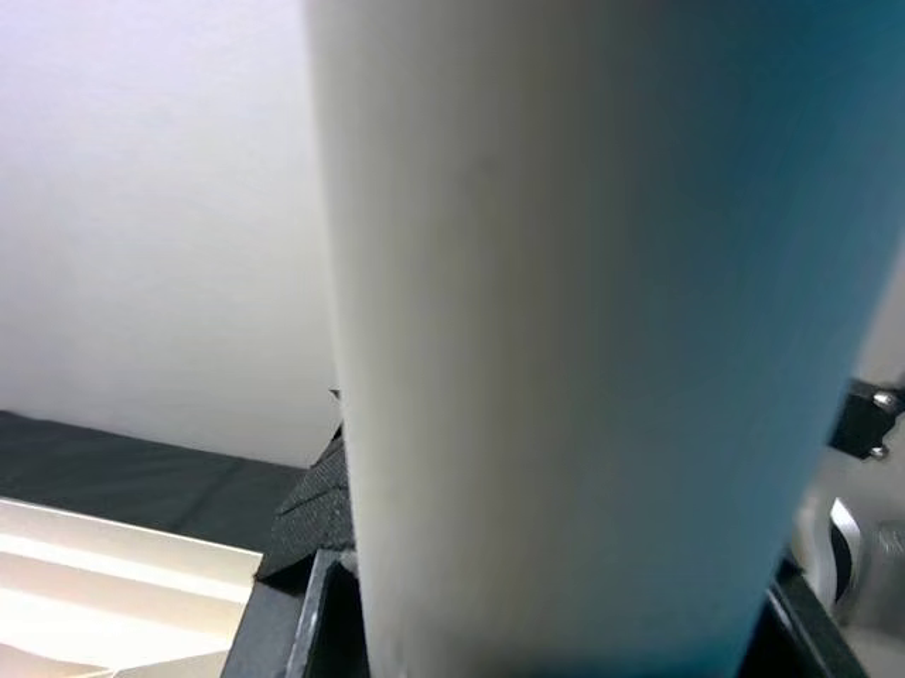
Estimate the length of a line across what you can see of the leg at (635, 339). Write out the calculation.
Real size ≈ 4.9 cm
Edge pixels: (335, 339), (863, 339)
Size in the image = 863 − 335 = 528 px
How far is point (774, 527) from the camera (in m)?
0.06
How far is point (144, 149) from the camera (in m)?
0.65
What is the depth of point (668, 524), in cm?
5.3
